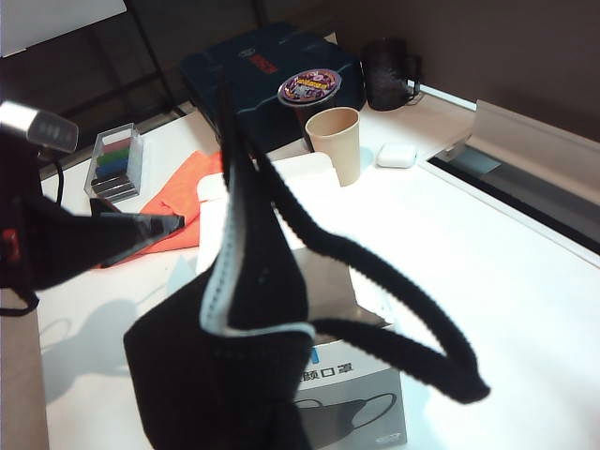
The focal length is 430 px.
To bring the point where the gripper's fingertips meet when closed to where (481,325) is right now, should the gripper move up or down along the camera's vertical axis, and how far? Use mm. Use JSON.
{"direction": "down", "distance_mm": 62}

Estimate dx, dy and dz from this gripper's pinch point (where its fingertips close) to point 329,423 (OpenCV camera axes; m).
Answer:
(0.026, 0.108, 0.214)

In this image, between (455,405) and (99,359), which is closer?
(455,405)

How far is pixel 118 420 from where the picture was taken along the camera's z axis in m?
0.429

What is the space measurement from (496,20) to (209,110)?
46.3 cm

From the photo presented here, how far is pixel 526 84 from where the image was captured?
57.0 cm

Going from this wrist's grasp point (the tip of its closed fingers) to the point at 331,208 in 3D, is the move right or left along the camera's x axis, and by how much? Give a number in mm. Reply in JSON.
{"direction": "right", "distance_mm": 29}

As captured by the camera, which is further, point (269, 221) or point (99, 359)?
point (99, 359)

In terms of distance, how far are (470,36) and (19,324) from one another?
2.409ft

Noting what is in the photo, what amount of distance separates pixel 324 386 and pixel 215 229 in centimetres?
14.8

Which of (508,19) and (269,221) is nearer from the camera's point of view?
(269,221)

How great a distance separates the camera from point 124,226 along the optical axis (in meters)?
0.293

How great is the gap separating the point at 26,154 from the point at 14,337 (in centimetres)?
37.4

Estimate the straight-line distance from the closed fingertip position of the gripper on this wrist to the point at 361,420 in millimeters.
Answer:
247

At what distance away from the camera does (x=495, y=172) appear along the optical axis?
578mm

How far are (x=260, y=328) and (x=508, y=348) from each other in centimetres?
37.5

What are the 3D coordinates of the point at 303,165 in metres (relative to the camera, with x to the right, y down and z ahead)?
(-0.002, -0.051, 0.371)

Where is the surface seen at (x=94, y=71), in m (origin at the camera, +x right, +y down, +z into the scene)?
(-1.142, -0.822, 2.318)

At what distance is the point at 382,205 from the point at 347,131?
110 mm

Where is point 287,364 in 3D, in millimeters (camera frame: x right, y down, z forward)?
(-4, 29, 89)

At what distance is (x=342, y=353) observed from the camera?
25.6 centimetres

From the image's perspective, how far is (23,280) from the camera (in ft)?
0.847

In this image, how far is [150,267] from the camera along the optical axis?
0.590m

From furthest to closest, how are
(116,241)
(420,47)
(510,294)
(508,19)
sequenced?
1. (420,47)
2. (508,19)
3. (510,294)
4. (116,241)

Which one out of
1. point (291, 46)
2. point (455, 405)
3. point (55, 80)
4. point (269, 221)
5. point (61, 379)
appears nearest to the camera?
point (269, 221)

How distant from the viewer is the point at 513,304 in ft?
1.396

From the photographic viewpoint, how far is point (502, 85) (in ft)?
1.986
